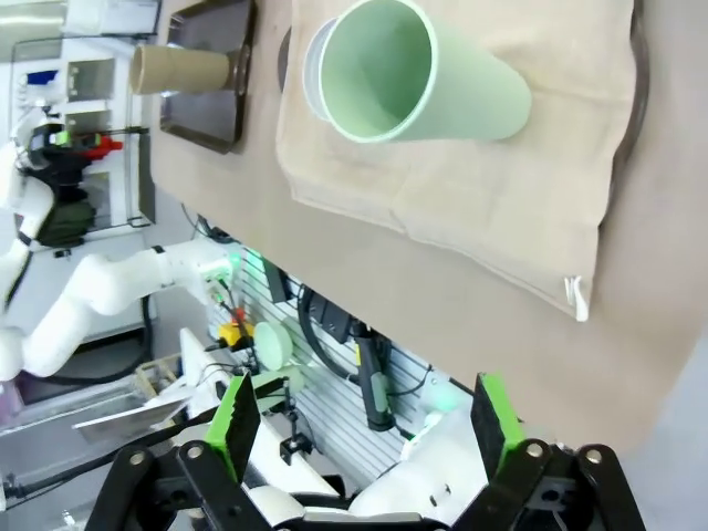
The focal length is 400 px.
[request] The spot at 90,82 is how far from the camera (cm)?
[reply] It's about 287.3 cm away.
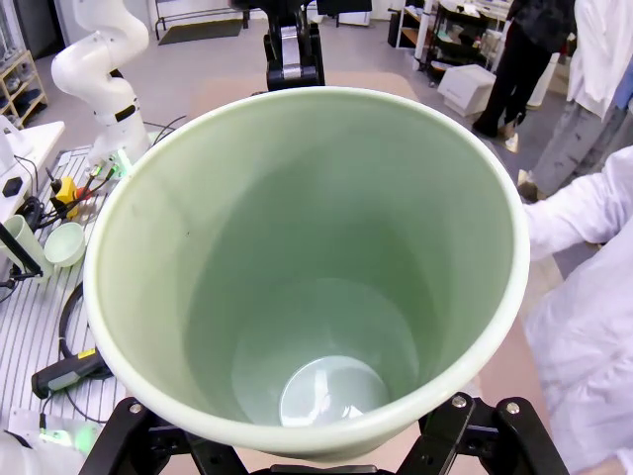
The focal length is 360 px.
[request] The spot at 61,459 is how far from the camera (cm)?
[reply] It's about 39.6 cm away.
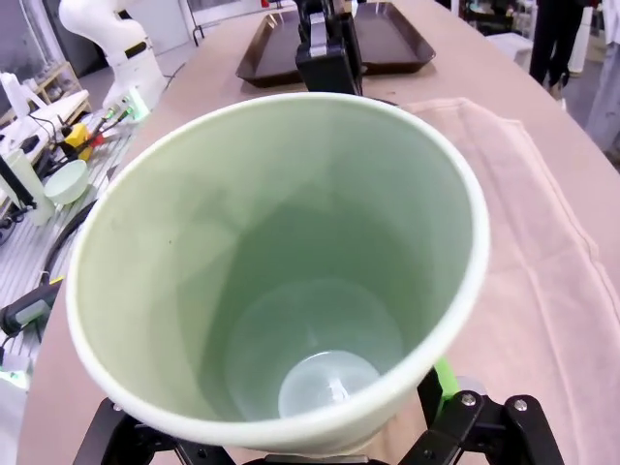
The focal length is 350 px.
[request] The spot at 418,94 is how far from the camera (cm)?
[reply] It's about 40.2 cm away.
